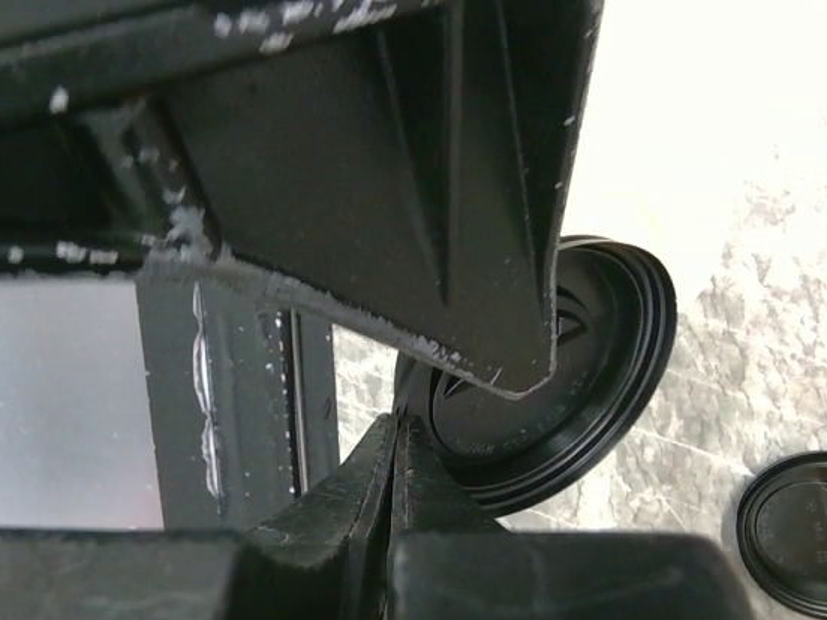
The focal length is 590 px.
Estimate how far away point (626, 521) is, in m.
0.37
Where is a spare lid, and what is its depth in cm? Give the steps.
Position in the image: (823, 532)
Opposite edges: (812, 453), (812, 616)
Apparent size = 616 - 453 = 163 px
Actual size: about 9.2 cm
Depth = focal length * actual size / apparent size = 590 * 9.2 / 163 = 33.3 cm
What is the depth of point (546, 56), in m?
0.09
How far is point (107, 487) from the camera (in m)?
0.47
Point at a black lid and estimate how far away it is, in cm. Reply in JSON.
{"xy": [591, 373], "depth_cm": 18.3}
